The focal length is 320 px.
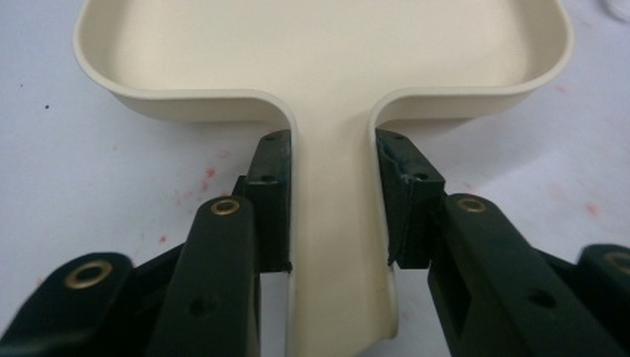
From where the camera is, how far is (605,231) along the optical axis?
0.124 meters

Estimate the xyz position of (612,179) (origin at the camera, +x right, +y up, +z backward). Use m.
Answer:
(0.121, 0.000, -0.130)

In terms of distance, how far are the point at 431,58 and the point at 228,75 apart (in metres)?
0.080

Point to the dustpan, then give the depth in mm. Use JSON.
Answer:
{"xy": [327, 60], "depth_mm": 128}

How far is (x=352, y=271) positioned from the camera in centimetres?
9.1

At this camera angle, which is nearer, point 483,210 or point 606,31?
point 483,210

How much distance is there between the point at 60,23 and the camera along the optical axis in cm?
17.8

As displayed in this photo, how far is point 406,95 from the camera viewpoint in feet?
0.302

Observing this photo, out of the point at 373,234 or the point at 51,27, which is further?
the point at 51,27

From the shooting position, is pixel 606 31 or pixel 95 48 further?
pixel 606 31

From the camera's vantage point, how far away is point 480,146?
0.452ft

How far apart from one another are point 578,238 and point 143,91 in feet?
0.531

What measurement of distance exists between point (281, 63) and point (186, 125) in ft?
0.189

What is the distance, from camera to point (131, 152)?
0.151 meters

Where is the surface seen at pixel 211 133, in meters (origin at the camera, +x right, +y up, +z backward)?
(-0.048, 0.021, -0.150)

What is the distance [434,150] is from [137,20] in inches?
5.24

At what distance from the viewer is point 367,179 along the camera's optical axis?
0.314 feet

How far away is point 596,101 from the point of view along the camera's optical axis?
140 mm
